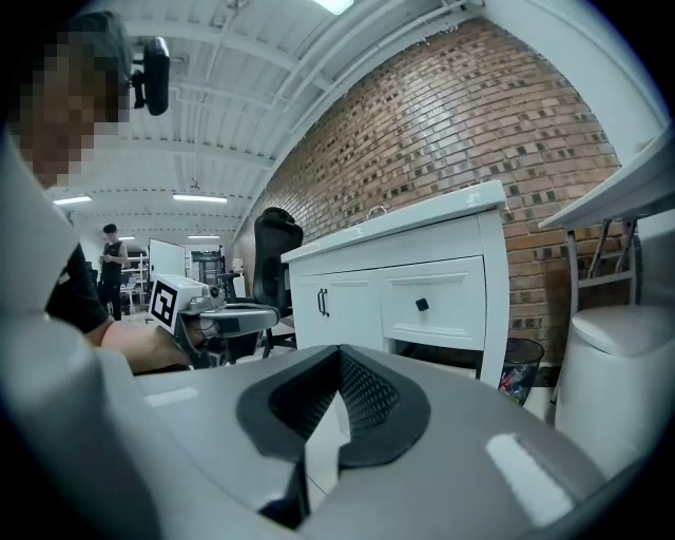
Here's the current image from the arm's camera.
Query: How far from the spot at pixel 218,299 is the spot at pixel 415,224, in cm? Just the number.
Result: 44.5
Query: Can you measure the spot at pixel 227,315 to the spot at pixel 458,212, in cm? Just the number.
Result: 45.5
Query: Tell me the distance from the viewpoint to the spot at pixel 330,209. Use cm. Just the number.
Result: 134.8
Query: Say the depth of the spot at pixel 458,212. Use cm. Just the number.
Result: 28.5
